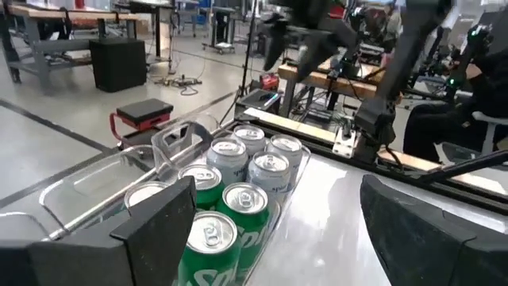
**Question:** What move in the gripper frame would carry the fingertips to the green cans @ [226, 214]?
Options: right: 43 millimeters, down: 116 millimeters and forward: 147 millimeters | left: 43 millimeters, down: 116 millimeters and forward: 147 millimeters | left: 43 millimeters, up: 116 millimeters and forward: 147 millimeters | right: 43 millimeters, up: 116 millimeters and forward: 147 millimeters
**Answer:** left: 43 millimeters, down: 116 millimeters and forward: 147 millimeters

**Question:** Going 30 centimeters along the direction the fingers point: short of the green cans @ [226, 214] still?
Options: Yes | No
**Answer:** No

